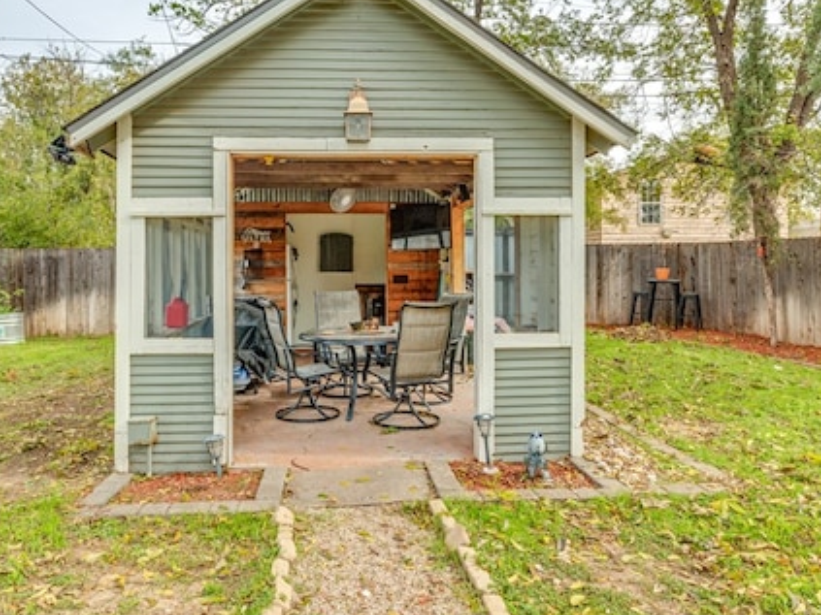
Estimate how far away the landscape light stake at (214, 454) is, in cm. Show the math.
Endpoints: (218, 434), (218, 476)
True span ≈ 31.1 cm
Span in the image = 476 - 434 = 42 px
Focal length ≈ 580 px
Distance from the camera = focal length * true span / span in the image = 580 * 31.1 / 42 = 429.5 cm
